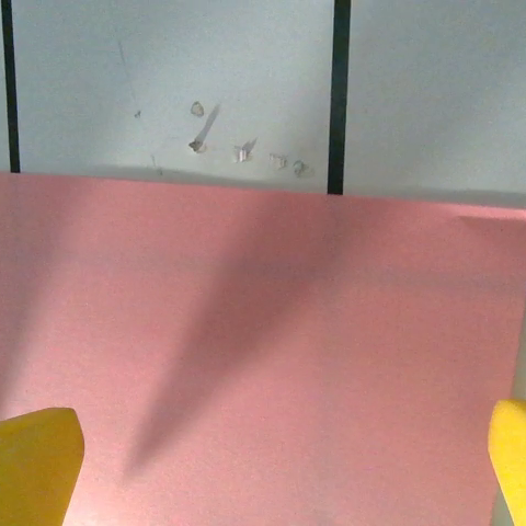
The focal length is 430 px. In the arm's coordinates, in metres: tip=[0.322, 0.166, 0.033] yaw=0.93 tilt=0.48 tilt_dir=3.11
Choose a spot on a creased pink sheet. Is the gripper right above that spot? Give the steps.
Creased pink sheet: pixel (274, 358)
Where the gripper would land: (306, 390)
Error right in the image: about -0.009 m
Error up in the image: about 0.008 m
Image right, in the arm's axes = (cos(yaw), sin(yaw)) = (cos(0.93), sin(0.93)) = (0.598, 0.802)
Image up, in the arm's axes = (-sin(yaw), cos(yaw)) = (-0.802, 0.598)
Move = error right * image right + error up * image up = -0.009 * (0.598, 0.802) + 0.008 * (-0.802, 0.598) = (-0.012, -0.002) m
Target = tip + move = (0.322, 0.166) + (-0.012, -0.002) = (0.310, 0.164) m
Length of the move = sqrt((-0.012)^2 + (-0.002)^2) = 0.012 m
Lined up (within 0.02 m)? 0.012 < 0.02, so yes
